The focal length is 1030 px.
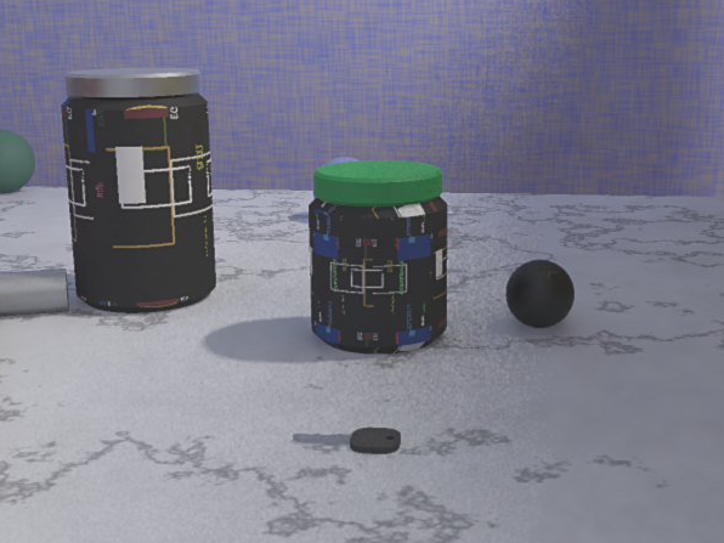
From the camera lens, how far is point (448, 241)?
0.831 meters

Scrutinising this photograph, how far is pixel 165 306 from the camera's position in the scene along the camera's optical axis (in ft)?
2.104

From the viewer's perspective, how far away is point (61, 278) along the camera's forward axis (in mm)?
635

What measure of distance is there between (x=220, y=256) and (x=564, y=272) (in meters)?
0.300

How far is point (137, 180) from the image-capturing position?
616mm

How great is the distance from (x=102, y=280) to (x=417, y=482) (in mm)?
302

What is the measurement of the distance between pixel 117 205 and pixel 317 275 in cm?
14.2

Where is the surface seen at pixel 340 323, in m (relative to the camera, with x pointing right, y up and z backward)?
(-0.011, -0.028, -0.554)

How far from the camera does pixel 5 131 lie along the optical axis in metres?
1.060

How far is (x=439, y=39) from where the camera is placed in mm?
1187

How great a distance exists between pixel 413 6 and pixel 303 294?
60.5 centimetres

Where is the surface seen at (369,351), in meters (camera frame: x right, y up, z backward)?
(0.004, -0.043, -0.555)

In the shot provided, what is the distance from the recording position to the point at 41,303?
63.2 cm

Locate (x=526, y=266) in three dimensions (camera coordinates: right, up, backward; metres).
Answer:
(0.094, 0.003, -0.589)

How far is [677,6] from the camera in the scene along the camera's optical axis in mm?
1137

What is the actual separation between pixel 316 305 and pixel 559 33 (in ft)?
2.325

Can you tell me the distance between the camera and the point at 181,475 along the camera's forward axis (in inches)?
16.33
